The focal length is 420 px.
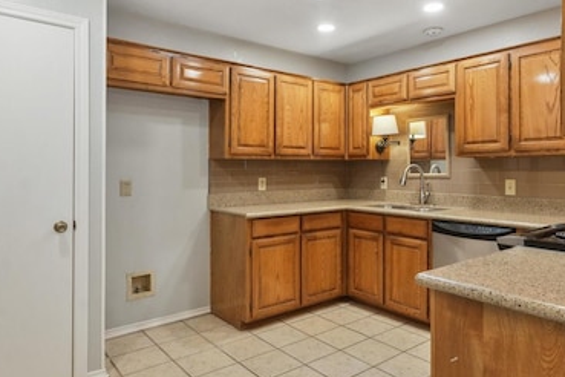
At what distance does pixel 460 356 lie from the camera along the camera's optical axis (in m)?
1.13

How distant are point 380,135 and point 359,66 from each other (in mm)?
853

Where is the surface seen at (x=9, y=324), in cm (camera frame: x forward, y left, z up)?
(231, 137, -69)

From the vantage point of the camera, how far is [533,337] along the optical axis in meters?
0.98

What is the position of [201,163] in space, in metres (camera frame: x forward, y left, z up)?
(3.67, 0.67, 0.22)

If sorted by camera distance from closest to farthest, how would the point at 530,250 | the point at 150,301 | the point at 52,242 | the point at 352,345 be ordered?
the point at 530,250
the point at 52,242
the point at 352,345
the point at 150,301

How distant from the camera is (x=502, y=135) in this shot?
2966 mm

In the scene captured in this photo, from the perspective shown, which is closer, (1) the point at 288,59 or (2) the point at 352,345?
(2) the point at 352,345

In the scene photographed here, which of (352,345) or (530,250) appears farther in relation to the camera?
(352,345)

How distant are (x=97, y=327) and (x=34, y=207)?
766mm

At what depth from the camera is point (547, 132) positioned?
272cm

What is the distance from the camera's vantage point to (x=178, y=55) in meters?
3.27

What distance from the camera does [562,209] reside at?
2.88 m

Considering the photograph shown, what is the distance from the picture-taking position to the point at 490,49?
3.16 m

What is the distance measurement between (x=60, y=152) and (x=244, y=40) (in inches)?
74.8

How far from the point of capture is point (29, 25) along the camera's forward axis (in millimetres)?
2301

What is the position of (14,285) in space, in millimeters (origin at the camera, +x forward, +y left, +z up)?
(2311, 1357, -495)

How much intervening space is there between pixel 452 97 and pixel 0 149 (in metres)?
3.07

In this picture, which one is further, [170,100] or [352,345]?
[170,100]

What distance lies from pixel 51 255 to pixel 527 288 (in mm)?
2317

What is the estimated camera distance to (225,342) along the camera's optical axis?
3.06m

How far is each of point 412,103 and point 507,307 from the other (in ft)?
9.72

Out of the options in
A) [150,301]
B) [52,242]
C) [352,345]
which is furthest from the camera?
[150,301]
